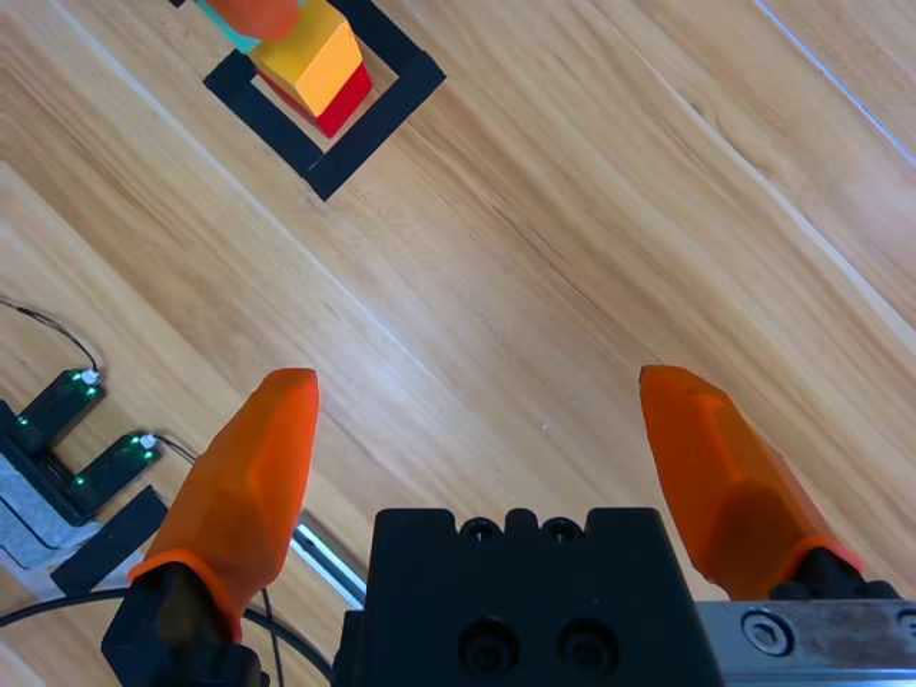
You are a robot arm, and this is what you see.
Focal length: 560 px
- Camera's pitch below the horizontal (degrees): 87 degrees
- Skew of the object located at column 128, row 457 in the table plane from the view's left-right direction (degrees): 40 degrees
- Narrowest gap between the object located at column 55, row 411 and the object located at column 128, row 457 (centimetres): 2.3 cm
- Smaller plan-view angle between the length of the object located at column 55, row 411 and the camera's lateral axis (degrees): 42 degrees
